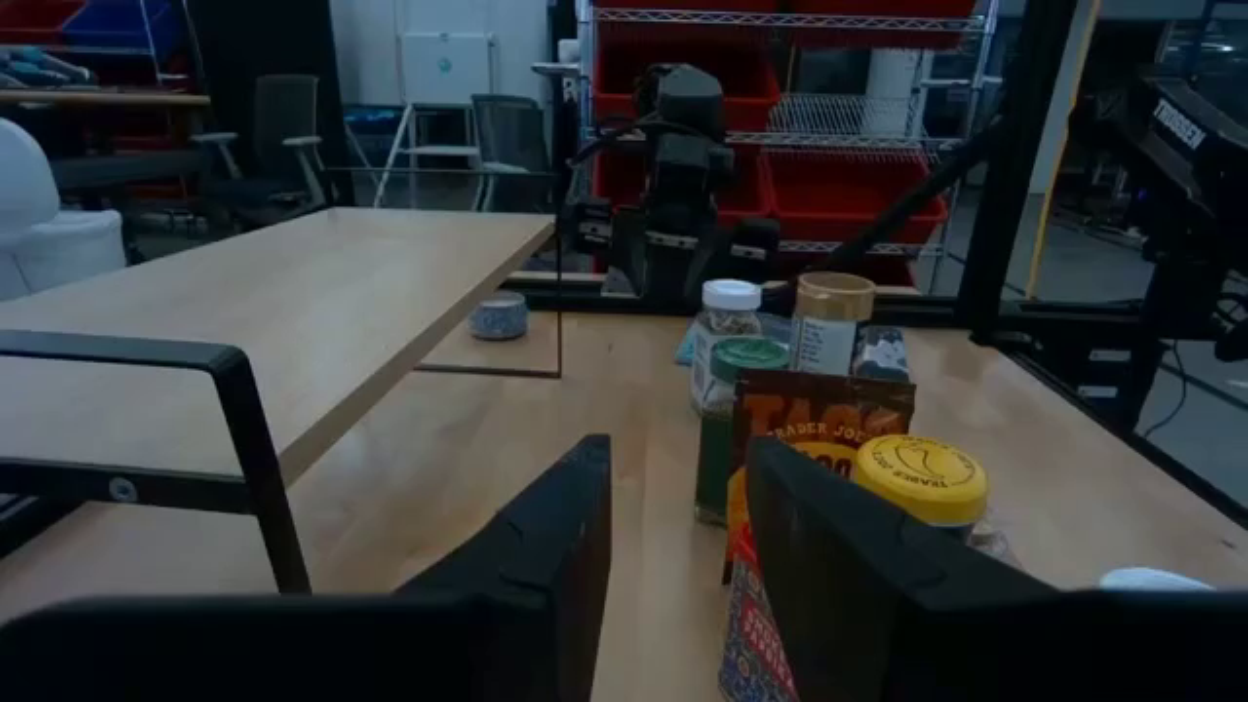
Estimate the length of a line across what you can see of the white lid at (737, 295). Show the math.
Real size: about 4.3 cm
Edge pixels: (702, 295), (761, 295)
Size in the image = 761 - 702 = 59 px
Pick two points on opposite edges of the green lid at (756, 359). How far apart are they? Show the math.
Real size: about 4.2 cm
Edge pixels: (712, 359), (786, 359)
Size in the image = 786 - 712 = 74 px
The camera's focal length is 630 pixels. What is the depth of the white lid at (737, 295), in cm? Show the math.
Depth = focal length * real size / size in the image = 630 * 4.3 / 59 = 45.9 cm
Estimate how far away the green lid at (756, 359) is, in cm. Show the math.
Depth = focal length * real size / size in the image = 630 * 4.2 / 74 = 35.8 cm
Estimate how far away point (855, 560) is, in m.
0.07
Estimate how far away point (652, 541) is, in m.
0.37
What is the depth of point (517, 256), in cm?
40.0
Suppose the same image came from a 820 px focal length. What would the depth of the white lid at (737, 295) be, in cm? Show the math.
Depth = focal length * real size / size in the image = 820 * 4.3 / 59 = 59.8 cm
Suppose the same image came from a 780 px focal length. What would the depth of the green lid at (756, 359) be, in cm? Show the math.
Depth = focal length * real size / size in the image = 780 * 4.2 / 74 = 44.3 cm
